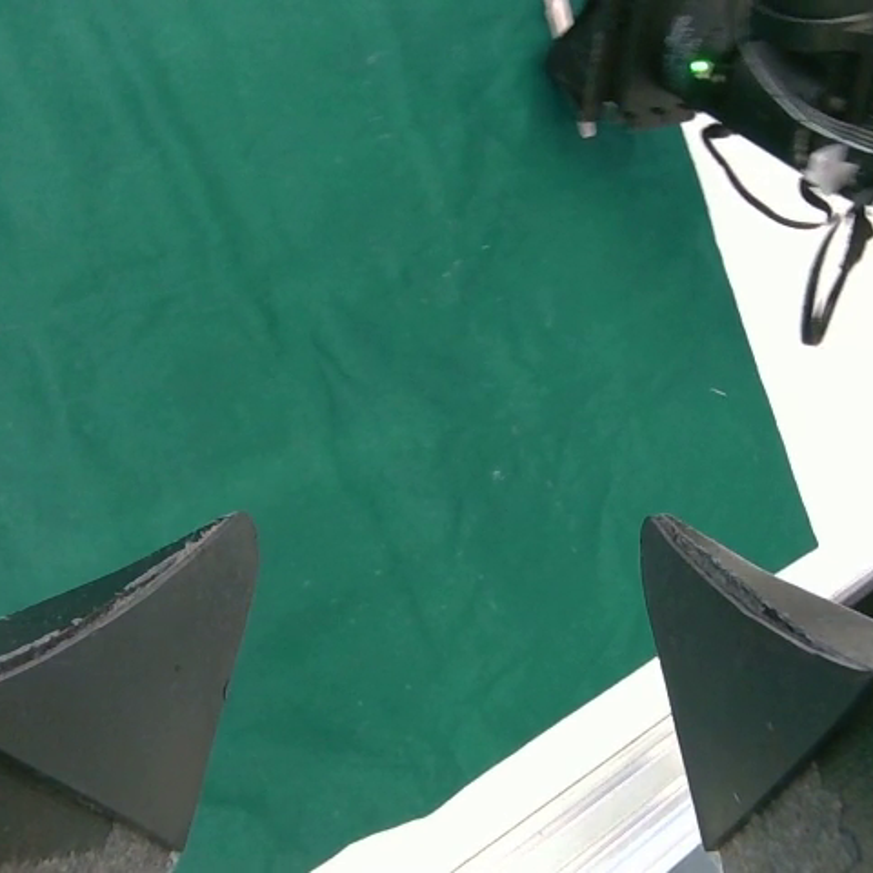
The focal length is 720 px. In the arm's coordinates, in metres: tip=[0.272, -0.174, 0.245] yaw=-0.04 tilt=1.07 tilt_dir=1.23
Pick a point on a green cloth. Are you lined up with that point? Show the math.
Green cloth: at (299, 262)
Spot straight below the gripper: (253, 521)
Gap right in the picture ~ 0.018 m
Gap up in the picture ~ 0.134 m
Picture right, in the arm's axes = (cos(yaw), sin(yaw)) = (cos(-0.04), sin(-0.04)) = (0.999, -0.040)
Picture up, in the arm's axes = (-sin(yaw), cos(yaw)) = (0.040, 0.999)
Move = gap right * picture right + gap up * picture up = 0.018 * (0.999, -0.040) + 0.134 * (0.040, 0.999) = (0.023, 0.133) m
Target = tip + move = (0.272, -0.174) + (0.023, 0.133) = (0.295, -0.041) m
Distance to move = sqrt(0.023**2 + 0.133**2) = 0.135 m
Lined up (within 0.02 m)? 0.135 >= 0.02, so no
